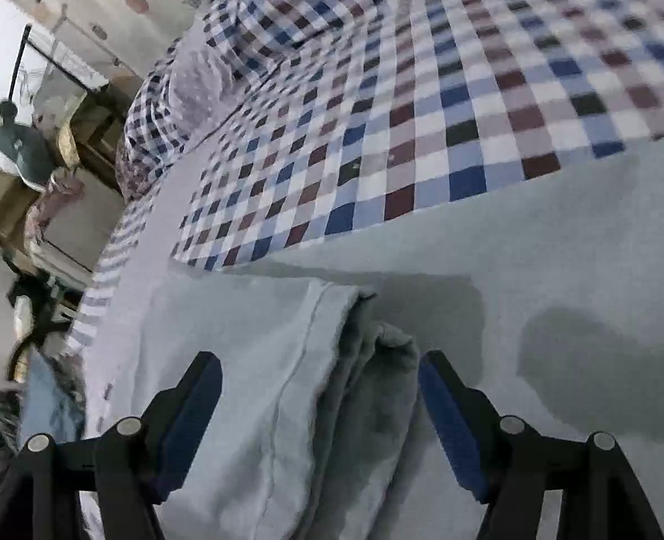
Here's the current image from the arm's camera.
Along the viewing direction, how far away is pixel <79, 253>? 43.0 inches
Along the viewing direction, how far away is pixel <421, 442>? 6.1 inches
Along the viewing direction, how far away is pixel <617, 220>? 5.5 inches
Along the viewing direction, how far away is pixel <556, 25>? 8.7 inches
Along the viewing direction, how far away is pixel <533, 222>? 6.8 inches
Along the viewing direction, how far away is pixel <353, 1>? 19.6 inches
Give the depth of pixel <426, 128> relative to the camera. 10.3 inches
